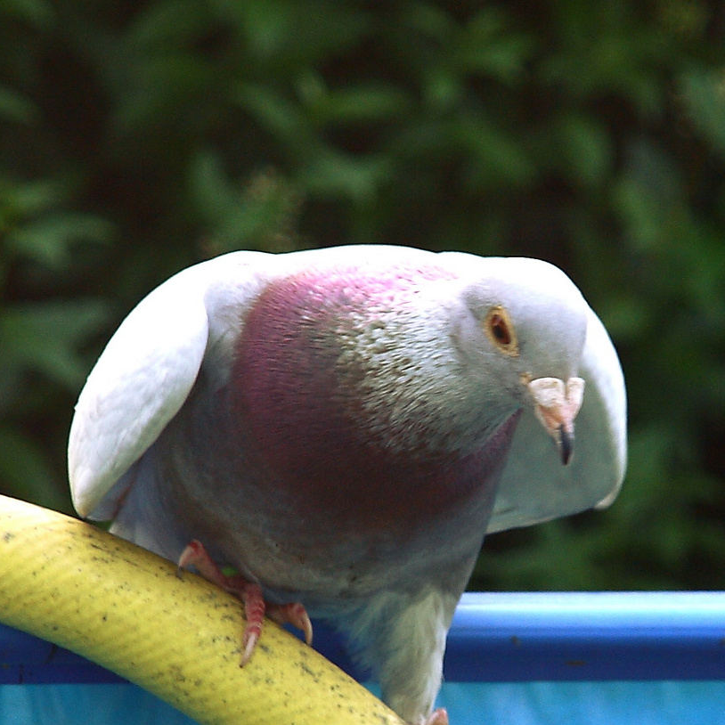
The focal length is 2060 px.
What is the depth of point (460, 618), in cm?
58.1
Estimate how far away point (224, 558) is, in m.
0.586
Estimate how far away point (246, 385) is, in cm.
55.3
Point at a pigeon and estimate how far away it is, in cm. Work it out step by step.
Pixel: (353, 440)
Endpoints: (69, 443), (624, 432)
Size in pixels = √((624 - 69)² + (443 - 432)²) = 555 px
Physical size ≈ 15.0 cm
Depth = focal length · physical size / size in pixels = 2060 · 15.0 / 555 = 55.7 cm
